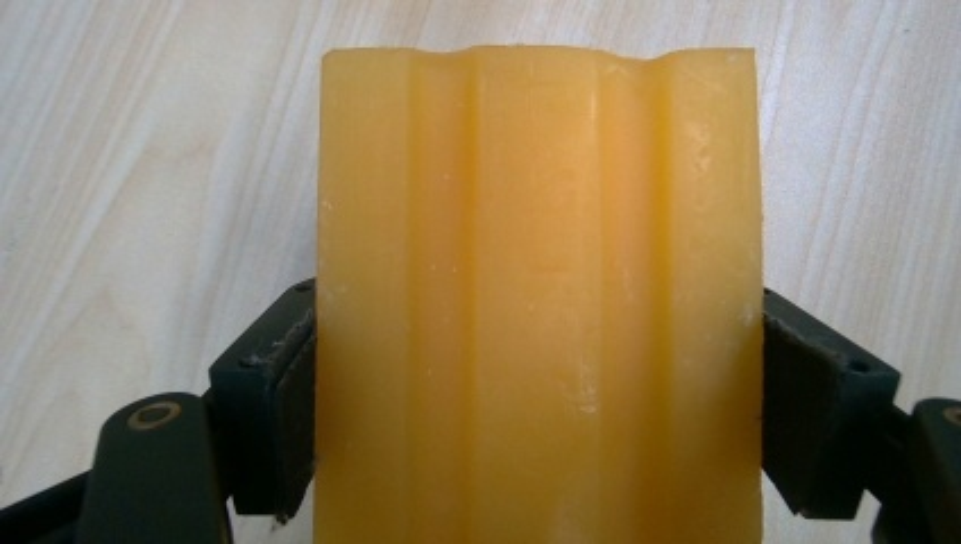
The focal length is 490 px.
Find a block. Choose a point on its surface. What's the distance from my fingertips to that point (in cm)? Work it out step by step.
Where the fingertips would meet: pixel (522, 304), depth ≈ 11.4 cm
Block: pixel (533, 307), depth ≈ 7.1 cm
Ahead = object depth − fingertip depth = 7.1 − 11.4 = -4.3 cm
Right of the fingertips ≈ -0.2 cm
Down from the fingertips ≈ -0.2 cm
Straight-line distance = √(ahead² + right² + down²) = √((-4.3)² + (-0.2)² + (-0.2)²) = 4.3 cm
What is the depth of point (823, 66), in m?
0.15
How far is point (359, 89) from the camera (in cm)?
7.3
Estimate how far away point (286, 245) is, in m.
0.14
